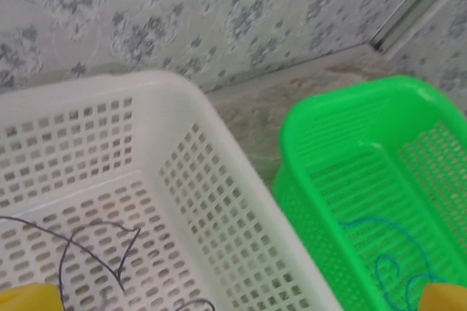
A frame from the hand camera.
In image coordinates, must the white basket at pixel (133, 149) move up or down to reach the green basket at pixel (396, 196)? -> down
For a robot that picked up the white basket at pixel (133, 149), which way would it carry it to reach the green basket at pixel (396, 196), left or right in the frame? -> right
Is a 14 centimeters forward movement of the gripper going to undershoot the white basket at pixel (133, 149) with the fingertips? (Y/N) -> Y
